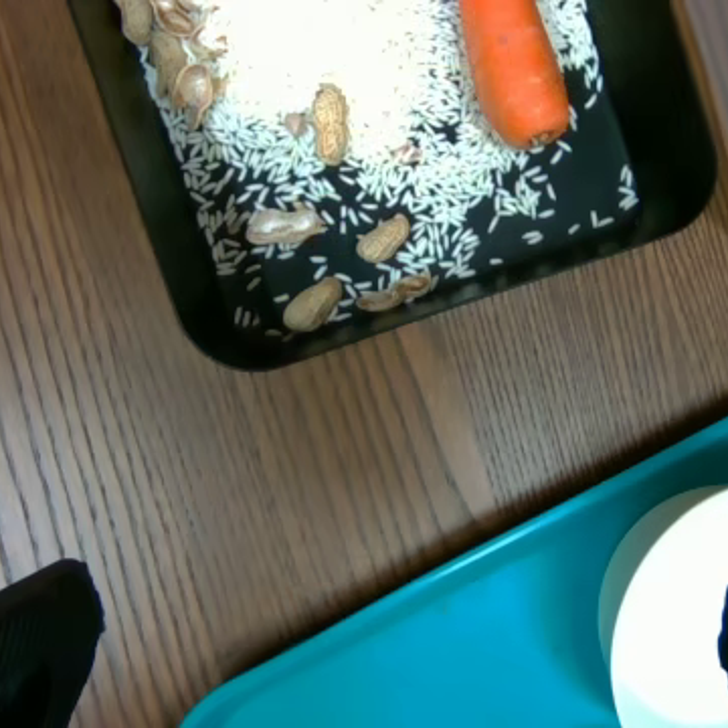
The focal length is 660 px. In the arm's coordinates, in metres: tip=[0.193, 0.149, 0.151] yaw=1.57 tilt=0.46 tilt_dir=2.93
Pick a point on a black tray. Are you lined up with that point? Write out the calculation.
Black tray: pixel (219, 332)
Spot straight below the gripper: (367, 450)
Gap right in the picture ≈ -0.053 m
Gap up in the picture ≈ 0.044 m
Picture right, in the arm's axes = (cos(yaw), sin(yaw)) = (cos(1.57), sin(1.57)) = (0.001, 1.000)
Picture up, in the arm's axes = (-sin(yaw), cos(yaw)) = (-1.000, 0.001)
Move = gap right × picture right + gap up × picture up = -0.053 × (0.001, 1.000) + 0.044 × (-1.000, 0.001) = (-0.044, -0.053) m
Target = tip + move = (0.193, 0.149) + (-0.044, -0.053) = (0.149, 0.096) m
Distance to move = √((-0.044)² + (-0.053)²) = 0.069 m
Lined up (within 0.02 m)? 0.069 ≥ 0.02, so no
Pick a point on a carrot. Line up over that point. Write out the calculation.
Carrot: pixel (512, 73)
Spot straight below the gripper: (367, 450)
Gap right in the picture ≈ 0.048 m
Gap up in the picture ≈ 0.134 m
Picture right, in the arm's axes = (cos(yaw), sin(yaw)) = (cos(1.57), sin(1.57)) = (0.001, 1.000)
Picture up, in the arm's axes = (-sin(yaw), cos(yaw)) = (-1.000, 0.001)
Move = gap right × picture right + gap up × picture up = 0.048 × (0.001, 1.000) + 0.134 × (-1.000, 0.001) = (-0.134, 0.048) m
Target = tip + move = (0.193, 0.149) + (-0.134, 0.048) = (0.059, 0.197) m
Distance to move = √((-0.134)² + 0.048²) = 0.142 m
Lined up to begin with (within 0.02 m)? 0.142 ≥ 0.02, so no
